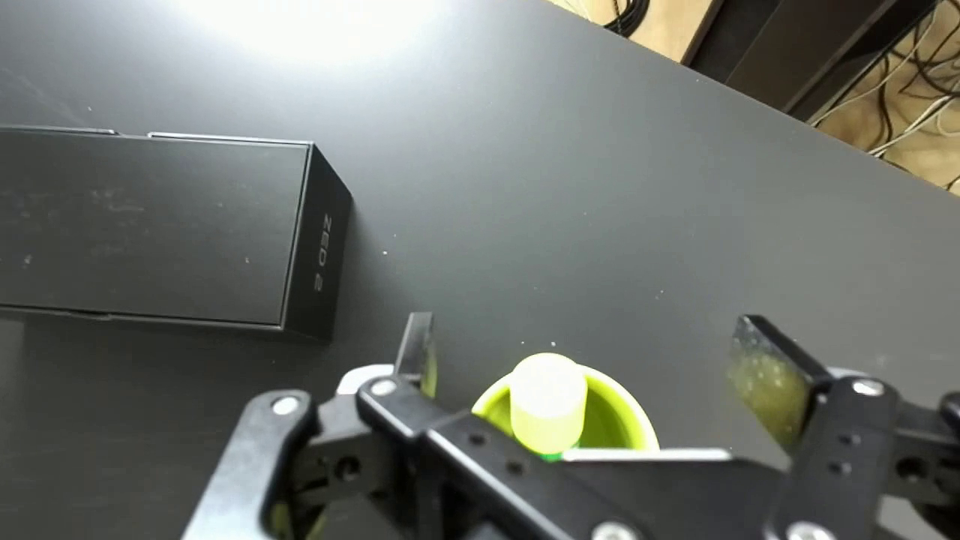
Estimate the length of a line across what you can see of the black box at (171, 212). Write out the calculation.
Physical span: about 9.9 cm
Edges: (162, 321), (178, 135)
Apparent span = sqrt((178 - 162)^2 + (321 - 135)^2) = 187 px
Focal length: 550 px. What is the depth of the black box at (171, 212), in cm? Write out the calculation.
Distance from the camera = focal length * physical span / apparent span = 550 * 9.9 / 187 = 29.1 cm
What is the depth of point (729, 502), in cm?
8.6
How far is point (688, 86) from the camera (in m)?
0.372
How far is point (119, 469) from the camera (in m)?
0.332
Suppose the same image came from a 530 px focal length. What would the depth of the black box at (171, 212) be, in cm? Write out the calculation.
Distance from the camera = focal length * physical span / apparent span = 530 * 9.9 / 187 = 28.1 cm
